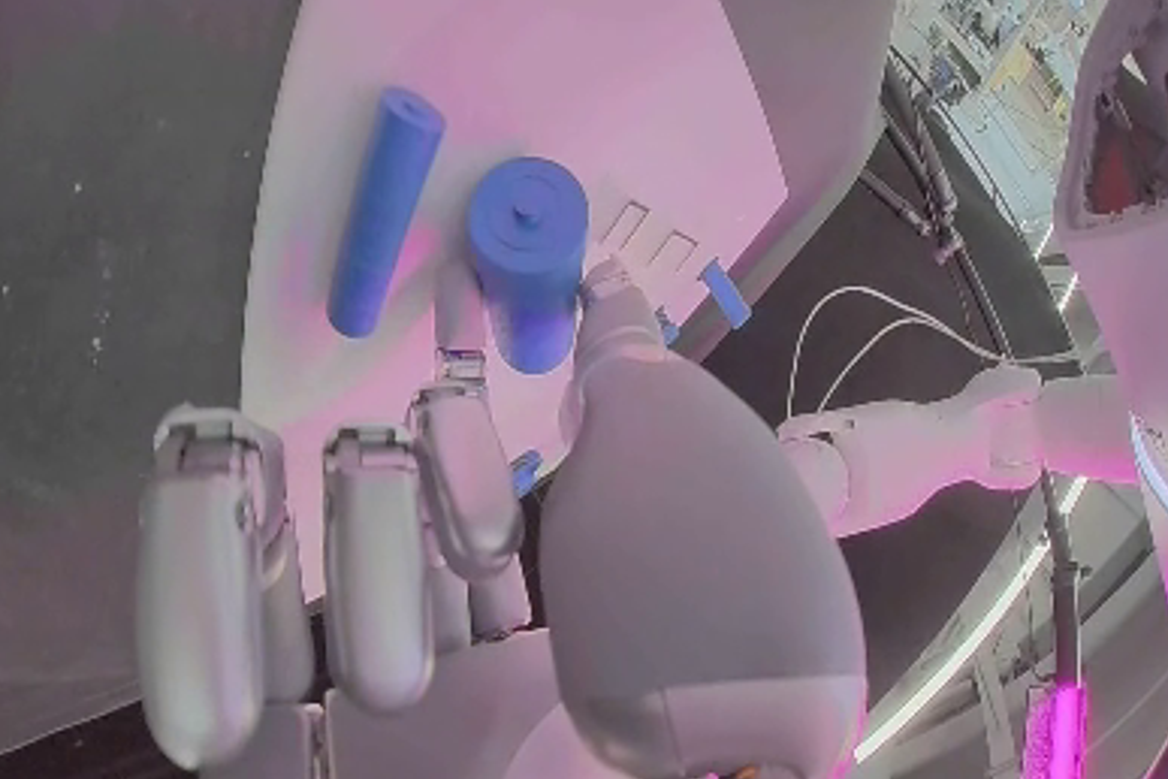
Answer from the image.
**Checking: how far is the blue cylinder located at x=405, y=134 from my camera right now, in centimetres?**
6.9 cm

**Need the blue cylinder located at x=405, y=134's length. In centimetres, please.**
4.8 cm

